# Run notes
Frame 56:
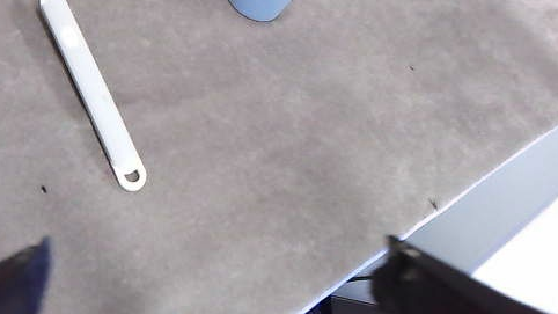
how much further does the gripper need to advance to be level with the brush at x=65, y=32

27.3 centimeters

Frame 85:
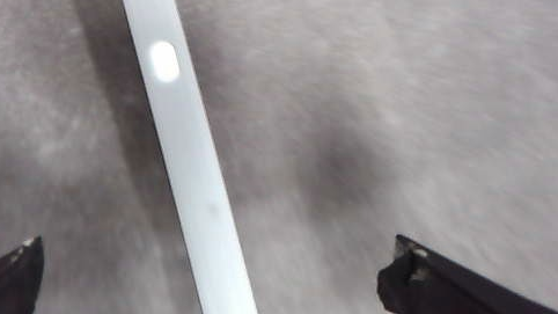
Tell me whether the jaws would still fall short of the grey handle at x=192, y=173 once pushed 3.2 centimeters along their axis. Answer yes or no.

yes

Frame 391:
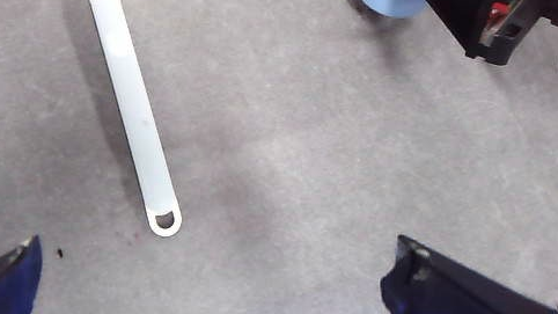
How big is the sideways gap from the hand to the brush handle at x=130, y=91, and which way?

5.4 centimeters left

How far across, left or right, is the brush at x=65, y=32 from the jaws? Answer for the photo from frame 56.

11.1 centimeters left

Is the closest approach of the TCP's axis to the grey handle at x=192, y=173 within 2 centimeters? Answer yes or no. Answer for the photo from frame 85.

yes

